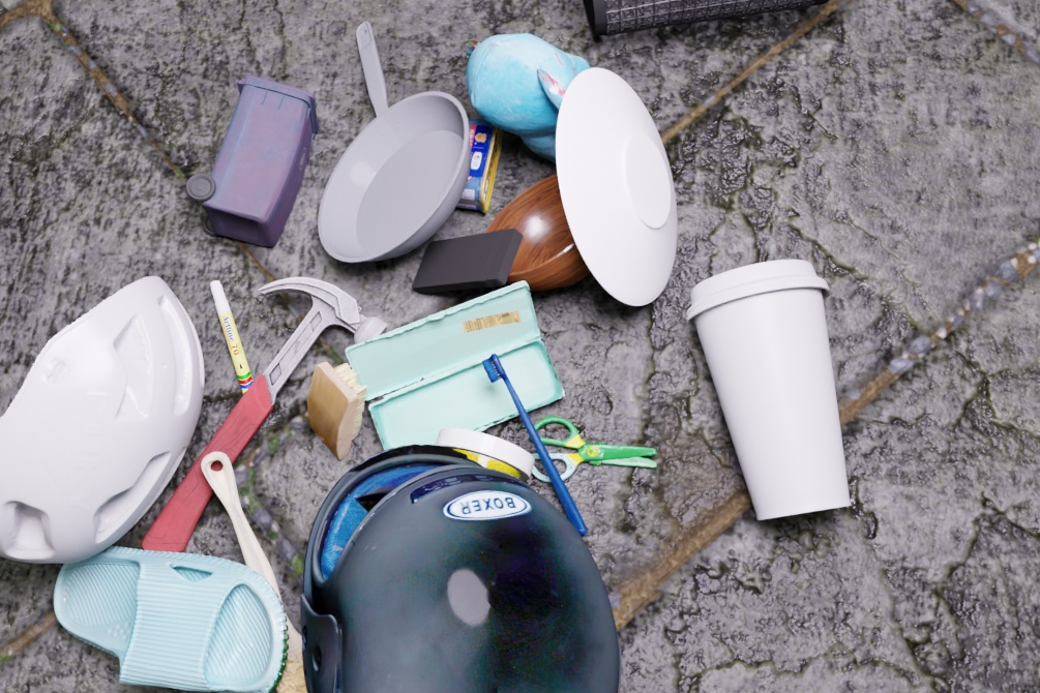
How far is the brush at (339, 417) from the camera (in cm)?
90.7
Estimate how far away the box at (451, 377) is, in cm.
92.2
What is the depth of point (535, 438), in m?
0.887
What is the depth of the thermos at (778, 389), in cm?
87.5
